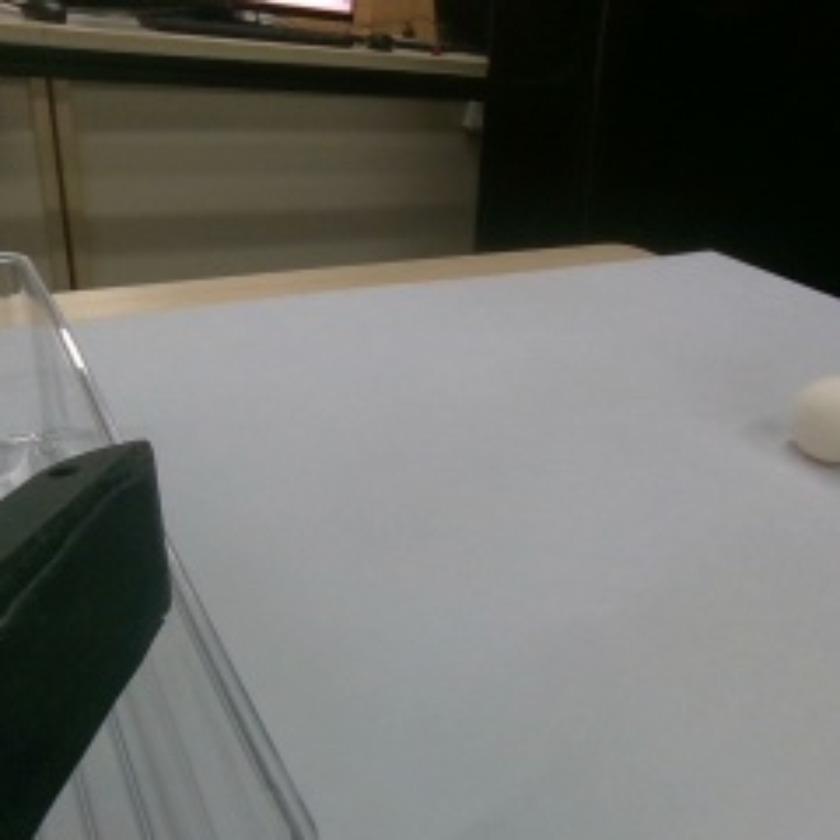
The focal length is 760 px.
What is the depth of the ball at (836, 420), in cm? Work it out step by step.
True size ≈ 4.1 cm
Endpoints: (836, 376), (836, 467)
Size in the image = 467 - 376 = 91 px
Depth = focal length * true size / size in the image = 760 * 4.1 / 91 = 34.2 cm
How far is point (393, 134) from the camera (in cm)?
171.4
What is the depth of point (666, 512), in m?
0.305
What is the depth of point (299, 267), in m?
1.727
